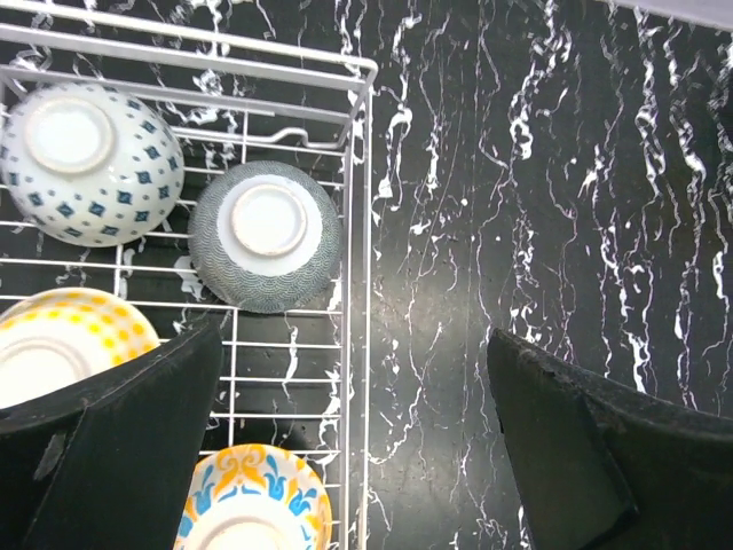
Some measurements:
Does the yellow-dotted bowl @ (64, 335) appear on the right-hand side relative to the gripper?

Nope

Horizontal alignment with the dish rack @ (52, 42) requires moving which way, left or right?

Left

Tell me the sideways offset of the grey bowl @ (255, 292) relative to the end effector. Report lengths in mm. A rough figure will do.

69 mm left

Approach-axis distance from fingertips to the yellow-dotted bowl @ (64, 335), please. Report lengths in mm. A rough figure will do.

Approx. 62 mm

How far ahead of your fingertips is the grey bowl @ (255, 292), counting only the way the gripper faces? Report lengths in mm. A rough figure will do.

Approx. 108 mm

Compute the distance along the gripper's forward axis from the finger tips to the dish rack. Report lengths in mm. A rough figure will do.

Approx. 203 mm

